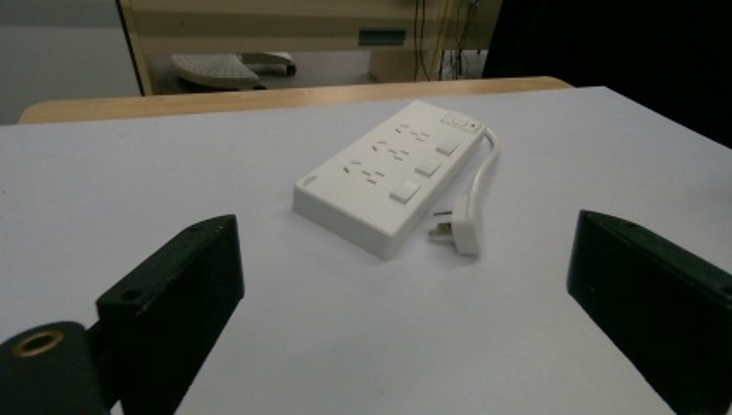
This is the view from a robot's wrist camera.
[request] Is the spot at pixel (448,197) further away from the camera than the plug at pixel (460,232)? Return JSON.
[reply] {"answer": true}
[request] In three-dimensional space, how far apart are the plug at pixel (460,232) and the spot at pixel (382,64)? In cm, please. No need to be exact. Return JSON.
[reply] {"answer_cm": 198}
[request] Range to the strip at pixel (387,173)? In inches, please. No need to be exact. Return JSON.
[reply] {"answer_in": 12}
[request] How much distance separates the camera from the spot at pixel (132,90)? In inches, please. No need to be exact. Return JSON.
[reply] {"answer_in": 50}
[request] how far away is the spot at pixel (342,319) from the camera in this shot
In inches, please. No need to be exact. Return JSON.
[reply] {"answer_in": 9}
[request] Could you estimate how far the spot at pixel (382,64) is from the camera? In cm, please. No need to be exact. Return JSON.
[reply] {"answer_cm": 207}
